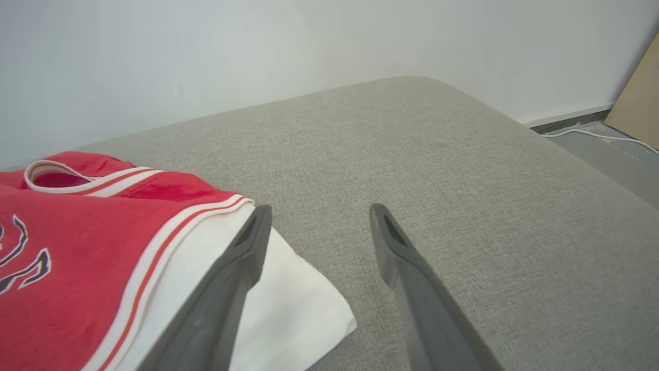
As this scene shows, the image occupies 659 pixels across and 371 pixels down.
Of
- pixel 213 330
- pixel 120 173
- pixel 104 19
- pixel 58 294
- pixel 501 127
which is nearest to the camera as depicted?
pixel 213 330

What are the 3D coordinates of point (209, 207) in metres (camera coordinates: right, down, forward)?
(-0.080, 0.016, 0.170)

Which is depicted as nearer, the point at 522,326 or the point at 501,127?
the point at 522,326

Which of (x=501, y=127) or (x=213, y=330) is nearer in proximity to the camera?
(x=213, y=330)

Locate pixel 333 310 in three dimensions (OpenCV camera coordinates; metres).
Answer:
(0.003, 0.070, 0.140)

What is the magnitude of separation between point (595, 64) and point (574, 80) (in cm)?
7.0

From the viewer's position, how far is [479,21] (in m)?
0.529

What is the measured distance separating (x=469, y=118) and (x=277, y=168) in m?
0.229

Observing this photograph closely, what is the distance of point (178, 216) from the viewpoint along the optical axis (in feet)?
0.516

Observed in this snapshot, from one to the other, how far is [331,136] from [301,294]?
17.3 centimetres

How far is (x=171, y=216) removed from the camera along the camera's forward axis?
15.8 cm

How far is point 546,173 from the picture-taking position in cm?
20.9

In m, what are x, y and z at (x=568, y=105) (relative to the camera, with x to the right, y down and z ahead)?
(0.748, -0.246, 0.753)

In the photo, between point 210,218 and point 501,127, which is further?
point 501,127

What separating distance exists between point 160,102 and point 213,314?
0.561 metres

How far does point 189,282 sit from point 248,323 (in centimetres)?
4.1

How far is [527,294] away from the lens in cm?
13.7

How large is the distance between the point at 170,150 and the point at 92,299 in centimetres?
18.4

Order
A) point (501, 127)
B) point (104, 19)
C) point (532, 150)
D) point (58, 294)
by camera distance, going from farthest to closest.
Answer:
point (104, 19) > point (501, 127) > point (532, 150) > point (58, 294)

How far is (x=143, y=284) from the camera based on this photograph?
0.454ft

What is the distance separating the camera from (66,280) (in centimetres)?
14.8

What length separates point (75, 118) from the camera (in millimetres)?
468

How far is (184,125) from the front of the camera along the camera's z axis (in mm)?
351
